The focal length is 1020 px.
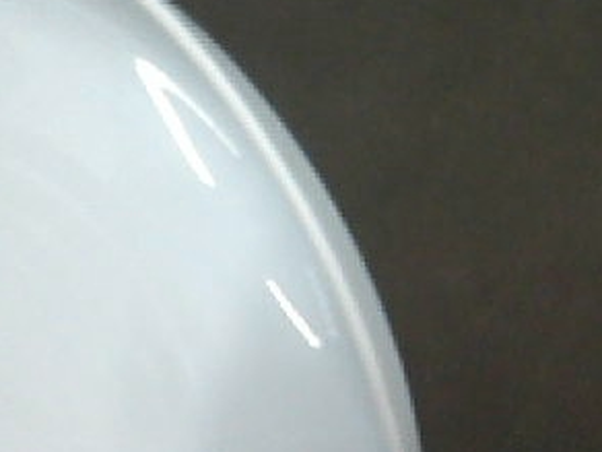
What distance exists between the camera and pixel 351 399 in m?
0.131

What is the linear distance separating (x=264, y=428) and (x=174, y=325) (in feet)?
0.068

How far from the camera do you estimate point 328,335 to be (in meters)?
0.135

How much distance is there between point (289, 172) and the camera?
0.132 meters

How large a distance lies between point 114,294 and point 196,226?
0.72 inches

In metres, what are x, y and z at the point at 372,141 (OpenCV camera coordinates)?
(0.043, -0.051, 0.622)

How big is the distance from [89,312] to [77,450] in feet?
0.073

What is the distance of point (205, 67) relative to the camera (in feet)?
0.450

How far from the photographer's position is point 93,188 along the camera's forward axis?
156 millimetres

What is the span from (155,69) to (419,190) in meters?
0.452

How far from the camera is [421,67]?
655 mm

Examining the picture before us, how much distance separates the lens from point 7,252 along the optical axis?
164 mm

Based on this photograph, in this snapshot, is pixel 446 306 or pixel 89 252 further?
pixel 446 306

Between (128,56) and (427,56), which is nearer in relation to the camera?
(128,56)

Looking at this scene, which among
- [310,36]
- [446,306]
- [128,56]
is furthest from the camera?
[310,36]

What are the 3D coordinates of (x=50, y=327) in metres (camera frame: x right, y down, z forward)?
(-0.038, 0.016, 0.162)

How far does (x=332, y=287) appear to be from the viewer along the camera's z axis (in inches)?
5.08

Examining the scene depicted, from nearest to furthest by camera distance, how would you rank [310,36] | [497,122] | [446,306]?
1. [446,306]
2. [497,122]
3. [310,36]

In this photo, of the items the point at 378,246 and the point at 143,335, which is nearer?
the point at 143,335

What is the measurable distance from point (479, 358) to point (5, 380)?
377mm

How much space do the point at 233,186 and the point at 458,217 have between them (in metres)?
0.442

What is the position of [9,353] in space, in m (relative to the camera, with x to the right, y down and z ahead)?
(-0.045, 0.020, 0.166)

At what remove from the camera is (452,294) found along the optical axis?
0.542 meters
